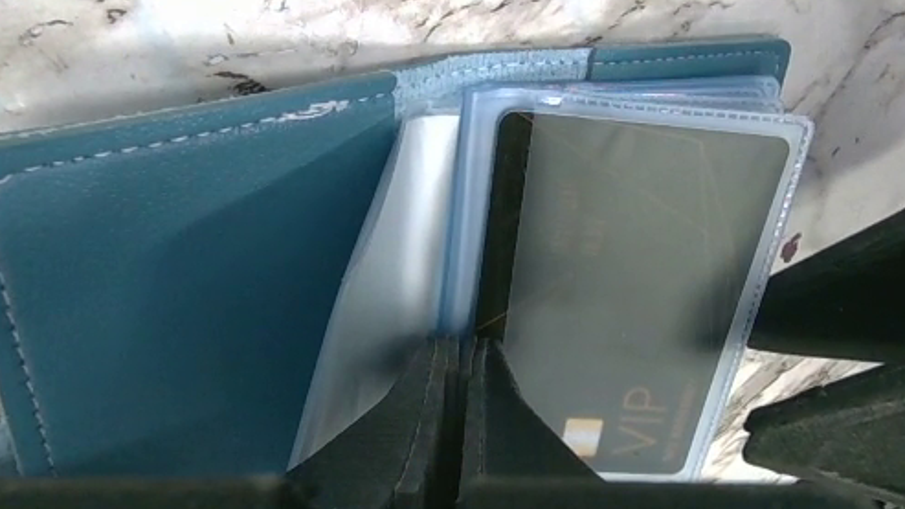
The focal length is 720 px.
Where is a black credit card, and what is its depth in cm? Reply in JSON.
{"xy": [623, 223], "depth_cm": 13.7}
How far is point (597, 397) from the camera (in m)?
0.157
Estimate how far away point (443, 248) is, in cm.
13.6
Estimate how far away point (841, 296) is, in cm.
15.4
